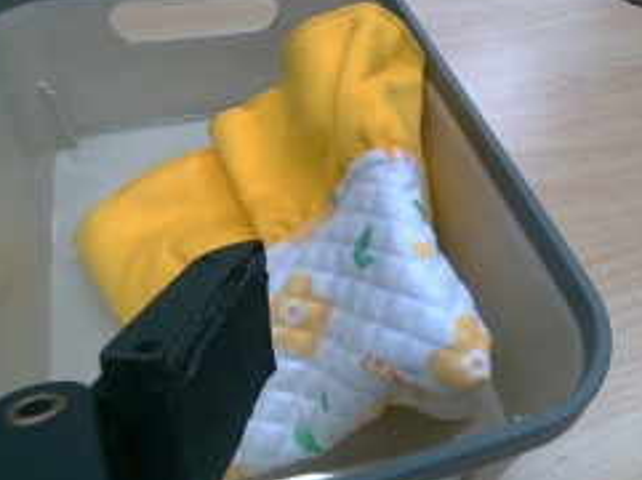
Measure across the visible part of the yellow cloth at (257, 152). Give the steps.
Physical size ≈ 17.1 cm
Edge pixels: (82, 255), (422, 56)
Size in the image = √((422 − 82)² + (255 − 56)²) = 394 px
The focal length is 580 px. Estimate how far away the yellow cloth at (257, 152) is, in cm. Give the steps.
Depth = focal length × physical size ÷ size in the image = 580 × 17.1 ÷ 394 = 25.2 cm
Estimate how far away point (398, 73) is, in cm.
24.5
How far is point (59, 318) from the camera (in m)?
0.25
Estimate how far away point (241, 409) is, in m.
0.08
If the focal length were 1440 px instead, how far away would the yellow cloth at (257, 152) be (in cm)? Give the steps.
Depth = focal length × physical size ÷ size in the image = 1440 × 17.1 ÷ 394 = 62.5 cm
